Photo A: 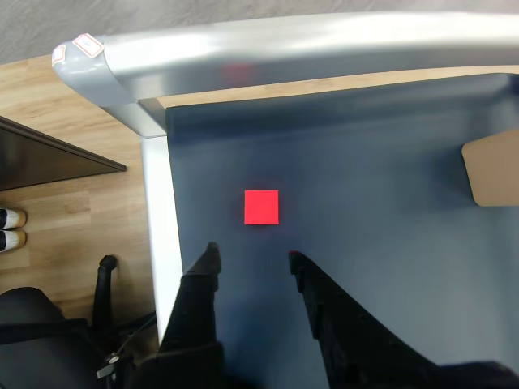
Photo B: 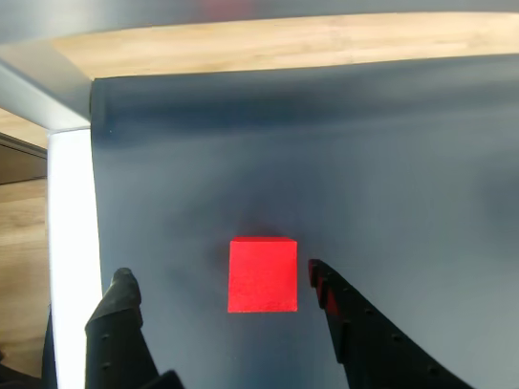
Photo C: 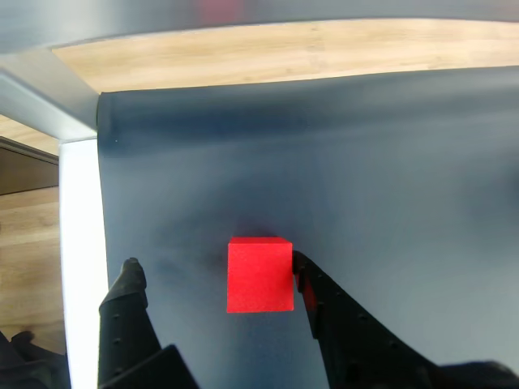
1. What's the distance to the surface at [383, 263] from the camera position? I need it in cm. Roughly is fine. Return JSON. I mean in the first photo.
{"estimate_cm": 17}
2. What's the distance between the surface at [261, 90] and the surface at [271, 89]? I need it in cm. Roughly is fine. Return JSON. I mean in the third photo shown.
{"estimate_cm": 1}
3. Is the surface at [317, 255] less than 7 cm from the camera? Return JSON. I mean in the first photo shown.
{"estimate": false}
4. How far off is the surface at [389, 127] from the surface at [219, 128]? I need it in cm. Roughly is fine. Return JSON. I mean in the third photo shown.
{"estimate_cm": 15}
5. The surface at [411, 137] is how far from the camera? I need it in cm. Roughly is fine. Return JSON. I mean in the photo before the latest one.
{"estimate_cm": 17}
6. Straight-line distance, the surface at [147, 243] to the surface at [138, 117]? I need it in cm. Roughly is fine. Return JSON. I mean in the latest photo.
{"estimate_cm": 10}
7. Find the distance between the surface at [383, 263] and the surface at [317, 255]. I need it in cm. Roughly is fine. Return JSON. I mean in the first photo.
{"estimate_cm": 5}
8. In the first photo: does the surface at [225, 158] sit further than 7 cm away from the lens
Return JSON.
{"estimate": true}
